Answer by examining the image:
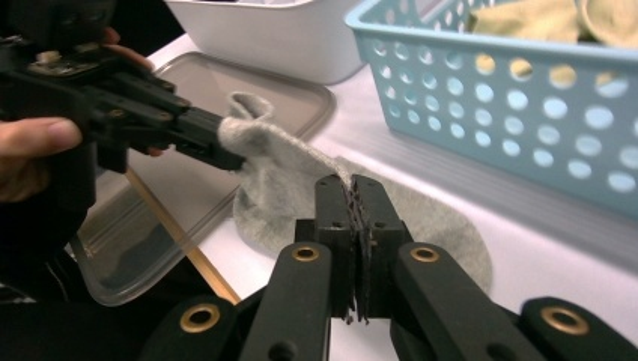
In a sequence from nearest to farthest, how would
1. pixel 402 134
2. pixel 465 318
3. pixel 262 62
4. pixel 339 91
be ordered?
1. pixel 465 318
2. pixel 402 134
3. pixel 339 91
4. pixel 262 62

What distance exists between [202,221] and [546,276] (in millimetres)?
200

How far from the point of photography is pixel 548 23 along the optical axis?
0.761ft

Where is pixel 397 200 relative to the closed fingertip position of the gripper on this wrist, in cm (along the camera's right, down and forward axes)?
(3.8, 0.5, 8.0)

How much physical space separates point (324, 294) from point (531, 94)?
13.3 cm

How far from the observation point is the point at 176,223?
24.0 centimetres

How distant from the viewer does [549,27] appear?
0.746 feet

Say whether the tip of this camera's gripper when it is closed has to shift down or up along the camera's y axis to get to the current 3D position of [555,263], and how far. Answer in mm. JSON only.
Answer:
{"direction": "down", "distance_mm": 31}

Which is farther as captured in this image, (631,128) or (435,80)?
(435,80)

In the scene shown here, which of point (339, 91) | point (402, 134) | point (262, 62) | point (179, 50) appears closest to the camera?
point (402, 134)

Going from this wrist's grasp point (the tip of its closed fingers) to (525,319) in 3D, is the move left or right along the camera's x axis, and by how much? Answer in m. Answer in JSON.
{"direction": "right", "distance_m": 0.025}

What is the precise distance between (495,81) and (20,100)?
0.23 m

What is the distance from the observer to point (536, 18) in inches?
9.39

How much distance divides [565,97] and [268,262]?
165 millimetres

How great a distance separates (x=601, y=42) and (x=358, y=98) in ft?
0.53

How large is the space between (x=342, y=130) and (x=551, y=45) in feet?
0.50

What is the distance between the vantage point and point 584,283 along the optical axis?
0.447 ft

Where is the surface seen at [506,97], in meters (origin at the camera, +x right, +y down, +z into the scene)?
(0.085, -0.038, 0.147)

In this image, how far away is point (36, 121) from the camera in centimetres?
15.6

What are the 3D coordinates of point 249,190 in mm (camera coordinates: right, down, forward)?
(-42, 6, 198)

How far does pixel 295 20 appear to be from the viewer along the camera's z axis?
10.07 inches

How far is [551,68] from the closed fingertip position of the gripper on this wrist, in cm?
9.5

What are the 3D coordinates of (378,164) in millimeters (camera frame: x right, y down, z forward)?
(40, -11, 218)

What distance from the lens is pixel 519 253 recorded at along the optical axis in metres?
0.15

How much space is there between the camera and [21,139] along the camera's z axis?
0.15 meters

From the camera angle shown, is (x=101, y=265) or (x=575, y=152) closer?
(x=575, y=152)
